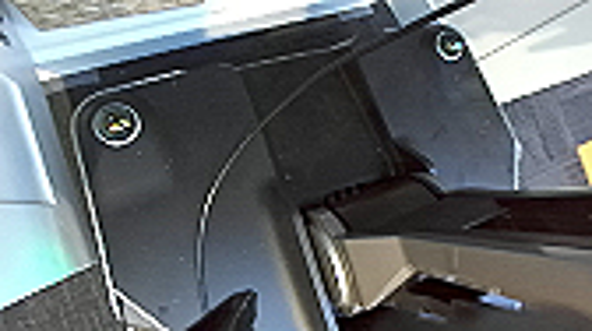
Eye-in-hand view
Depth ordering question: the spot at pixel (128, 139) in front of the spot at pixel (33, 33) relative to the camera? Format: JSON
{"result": true}
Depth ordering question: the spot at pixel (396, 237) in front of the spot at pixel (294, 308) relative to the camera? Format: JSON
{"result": true}
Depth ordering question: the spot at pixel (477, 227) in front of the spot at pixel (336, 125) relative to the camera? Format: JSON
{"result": true}
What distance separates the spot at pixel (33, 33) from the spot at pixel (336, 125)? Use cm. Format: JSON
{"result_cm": 53.9}
